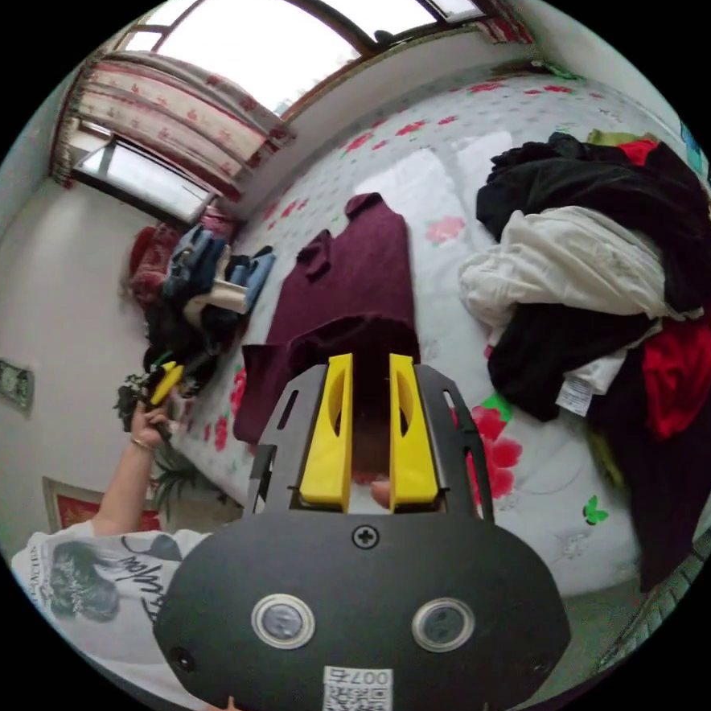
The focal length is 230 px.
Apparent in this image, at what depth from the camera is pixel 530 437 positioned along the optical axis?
23.9 centimetres

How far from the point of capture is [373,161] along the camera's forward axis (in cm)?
80.2

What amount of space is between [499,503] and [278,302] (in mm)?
811

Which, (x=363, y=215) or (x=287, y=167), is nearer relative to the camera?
(x=363, y=215)

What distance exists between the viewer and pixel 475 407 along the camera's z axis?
30.1cm

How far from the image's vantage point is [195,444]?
0.95m

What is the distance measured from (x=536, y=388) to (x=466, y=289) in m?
0.18

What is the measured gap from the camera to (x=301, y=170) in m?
1.50

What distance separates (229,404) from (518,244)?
0.97m

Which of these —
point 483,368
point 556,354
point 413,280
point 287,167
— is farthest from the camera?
point 287,167

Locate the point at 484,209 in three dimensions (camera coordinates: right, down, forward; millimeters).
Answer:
(259, -297, 359)

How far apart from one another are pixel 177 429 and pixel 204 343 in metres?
0.84

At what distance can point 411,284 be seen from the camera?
44.7 cm

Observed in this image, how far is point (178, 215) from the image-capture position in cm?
149.4

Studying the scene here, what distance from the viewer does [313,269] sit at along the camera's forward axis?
2.182 feet

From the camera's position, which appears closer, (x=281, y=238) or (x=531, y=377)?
(x=531, y=377)

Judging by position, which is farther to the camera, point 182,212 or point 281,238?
point 182,212

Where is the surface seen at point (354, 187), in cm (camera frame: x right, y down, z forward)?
(-0.6, -69.1, 79.0)

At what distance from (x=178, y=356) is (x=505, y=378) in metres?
1.26

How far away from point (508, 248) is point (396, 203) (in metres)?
0.45

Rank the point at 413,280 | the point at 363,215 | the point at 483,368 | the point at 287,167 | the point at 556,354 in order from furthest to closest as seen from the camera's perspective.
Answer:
the point at 287,167, the point at 363,215, the point at 413,280, the point at 483,368, the point at 556,354

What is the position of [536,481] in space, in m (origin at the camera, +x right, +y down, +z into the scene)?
(0.239, 0.163, 0.212)

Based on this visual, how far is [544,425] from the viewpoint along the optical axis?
0.23 m
